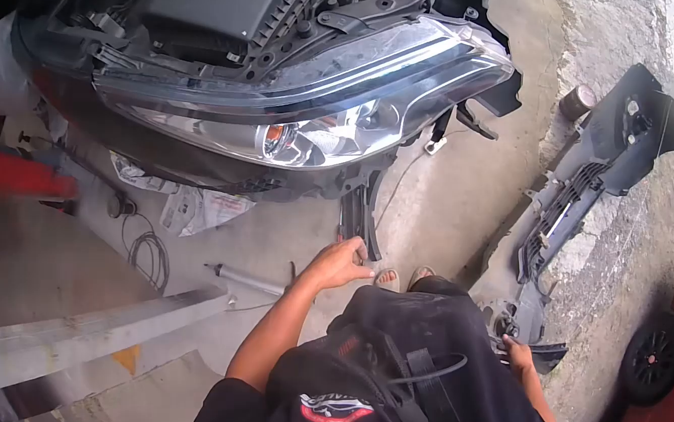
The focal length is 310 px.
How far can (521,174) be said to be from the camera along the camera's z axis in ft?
4.819

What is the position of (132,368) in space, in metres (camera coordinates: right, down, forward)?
(-1.431, 1.072, 1.573)

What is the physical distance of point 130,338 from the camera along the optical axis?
737mm

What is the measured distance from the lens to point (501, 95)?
22.10 inches

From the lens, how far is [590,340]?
4.378ft

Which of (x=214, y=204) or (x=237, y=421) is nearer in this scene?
(x=237, y=421)

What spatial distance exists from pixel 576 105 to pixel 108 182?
2787 millimetres

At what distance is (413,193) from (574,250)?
42.60 inches

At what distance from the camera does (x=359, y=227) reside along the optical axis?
142.6 cm

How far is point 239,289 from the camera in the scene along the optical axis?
58.61 inches

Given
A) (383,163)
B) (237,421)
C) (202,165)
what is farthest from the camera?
(383,163)

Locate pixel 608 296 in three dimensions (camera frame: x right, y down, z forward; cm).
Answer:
(172.6, 56.4, 134.9)

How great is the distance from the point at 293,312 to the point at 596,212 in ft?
6.241

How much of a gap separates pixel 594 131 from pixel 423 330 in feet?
5.790

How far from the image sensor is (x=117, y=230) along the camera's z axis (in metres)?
1.587

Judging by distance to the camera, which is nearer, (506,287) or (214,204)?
(506,287)

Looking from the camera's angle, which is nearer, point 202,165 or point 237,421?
point 237,421

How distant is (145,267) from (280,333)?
5.158ft

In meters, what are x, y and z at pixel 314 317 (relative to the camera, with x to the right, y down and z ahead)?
(-0.119, 0.543, 1.509)

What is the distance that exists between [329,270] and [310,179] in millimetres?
509

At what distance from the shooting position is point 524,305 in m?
1.318

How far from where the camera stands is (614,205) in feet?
4.542

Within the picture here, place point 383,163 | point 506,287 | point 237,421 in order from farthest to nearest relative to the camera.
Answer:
point 506,287, point 383,163, point 237,421
